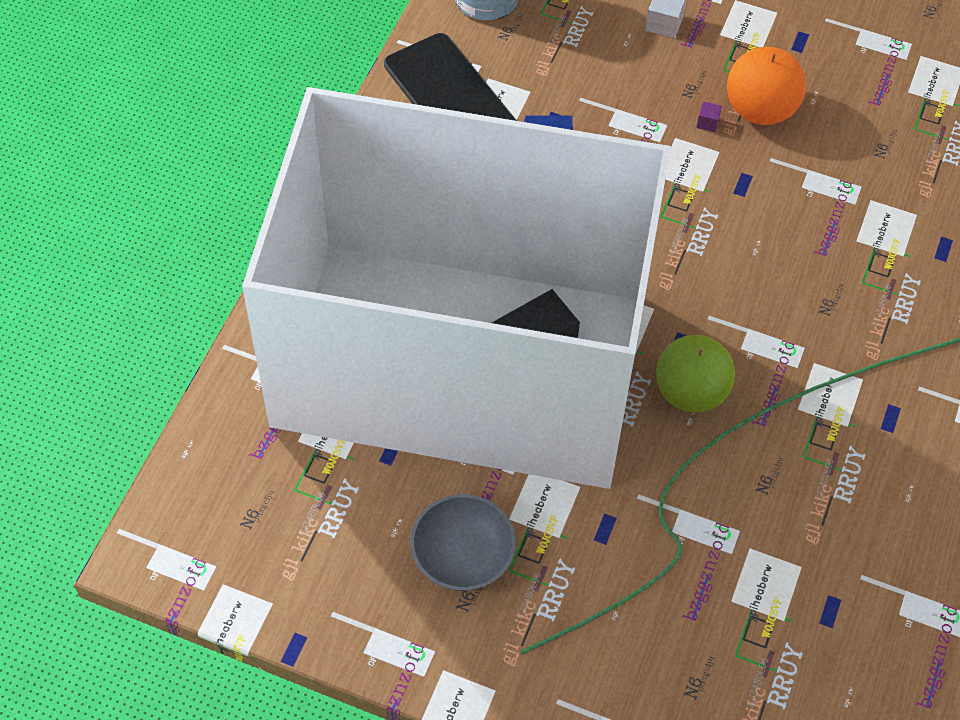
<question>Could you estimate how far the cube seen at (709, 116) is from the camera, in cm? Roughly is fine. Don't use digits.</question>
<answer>one hundred sixty centimetres</answer>
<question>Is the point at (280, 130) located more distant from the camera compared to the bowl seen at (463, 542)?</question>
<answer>yes</answer>
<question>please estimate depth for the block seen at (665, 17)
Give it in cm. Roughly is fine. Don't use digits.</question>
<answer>one hundred sixty-six centimetres</answer>
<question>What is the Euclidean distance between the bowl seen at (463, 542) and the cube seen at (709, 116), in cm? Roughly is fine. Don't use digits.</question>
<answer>fifty-one centimetres</answer>
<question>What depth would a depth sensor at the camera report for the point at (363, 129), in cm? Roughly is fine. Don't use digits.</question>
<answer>one hundred thirty-eight centimetres</answer>
